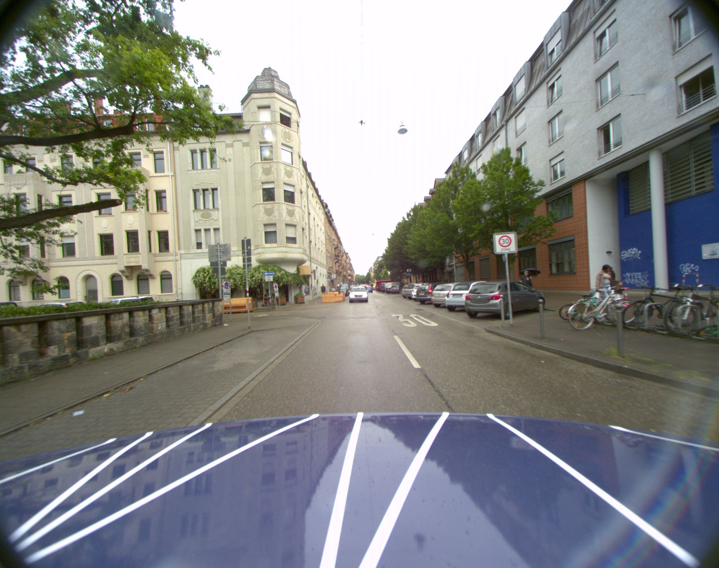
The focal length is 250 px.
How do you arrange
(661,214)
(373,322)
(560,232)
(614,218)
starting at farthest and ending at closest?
(560,232) → (614,218) → (661,214) → (373,322)

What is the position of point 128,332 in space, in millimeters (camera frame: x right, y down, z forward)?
(-6035, 1175, 6556)

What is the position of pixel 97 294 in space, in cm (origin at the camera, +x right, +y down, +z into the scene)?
(-2409, 67, 2308)

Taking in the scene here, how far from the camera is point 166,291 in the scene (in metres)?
23.0

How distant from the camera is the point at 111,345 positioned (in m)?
6.00

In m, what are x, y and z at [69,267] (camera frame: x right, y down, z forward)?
(-26.15, -1.71, 22.67)

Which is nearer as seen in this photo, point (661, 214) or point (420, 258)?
point (661, 214)

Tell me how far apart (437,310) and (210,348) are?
11.5 m

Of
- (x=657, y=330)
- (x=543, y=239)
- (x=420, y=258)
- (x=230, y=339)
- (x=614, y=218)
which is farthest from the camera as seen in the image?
(x=420, y=258)

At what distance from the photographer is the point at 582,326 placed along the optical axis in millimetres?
6596

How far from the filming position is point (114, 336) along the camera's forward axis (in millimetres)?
6110

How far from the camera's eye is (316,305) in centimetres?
2231

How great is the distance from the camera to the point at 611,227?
50.7 feet

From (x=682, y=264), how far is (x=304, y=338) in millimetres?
17014

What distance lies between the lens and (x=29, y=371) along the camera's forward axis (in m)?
4.53

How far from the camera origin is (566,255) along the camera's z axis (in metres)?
17.6

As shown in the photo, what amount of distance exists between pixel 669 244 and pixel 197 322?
21114 mm

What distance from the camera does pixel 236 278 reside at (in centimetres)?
2140

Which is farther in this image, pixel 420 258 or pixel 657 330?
pixel 420 258

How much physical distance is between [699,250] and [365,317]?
14780 millimetres

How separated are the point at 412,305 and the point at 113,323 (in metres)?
15.6

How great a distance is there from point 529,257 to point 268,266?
2229cm
